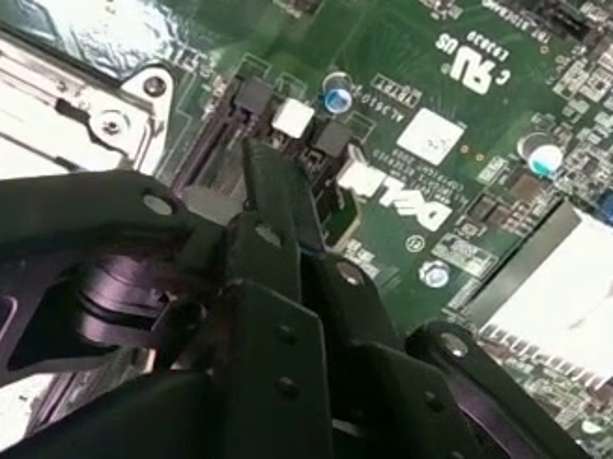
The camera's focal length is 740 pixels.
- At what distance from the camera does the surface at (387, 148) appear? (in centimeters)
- It's roughly 19.2 centimeters from the lens.
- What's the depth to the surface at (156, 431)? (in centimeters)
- 7.9 centimeters.
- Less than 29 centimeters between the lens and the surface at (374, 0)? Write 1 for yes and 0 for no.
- 1
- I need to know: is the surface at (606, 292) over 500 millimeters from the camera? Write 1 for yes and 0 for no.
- 0
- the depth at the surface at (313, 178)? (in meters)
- Depth: 0.186 meters.
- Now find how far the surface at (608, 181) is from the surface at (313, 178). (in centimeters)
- They're about 7.8 centimeters apart.
